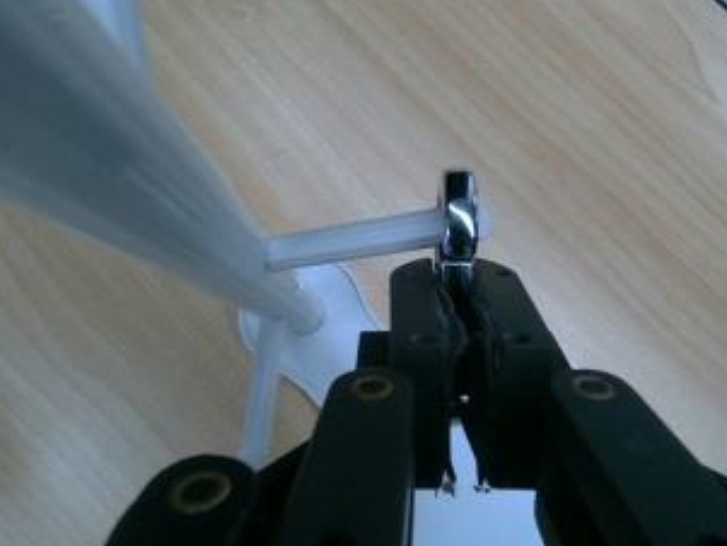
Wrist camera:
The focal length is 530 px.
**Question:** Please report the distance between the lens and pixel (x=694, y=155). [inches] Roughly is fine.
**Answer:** 10 in

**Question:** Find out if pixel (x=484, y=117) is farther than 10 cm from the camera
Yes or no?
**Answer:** yes

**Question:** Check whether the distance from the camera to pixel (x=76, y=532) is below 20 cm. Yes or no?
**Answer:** no

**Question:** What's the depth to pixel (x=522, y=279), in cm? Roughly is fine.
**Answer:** 26 cm

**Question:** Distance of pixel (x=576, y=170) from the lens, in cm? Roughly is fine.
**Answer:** 26 cm

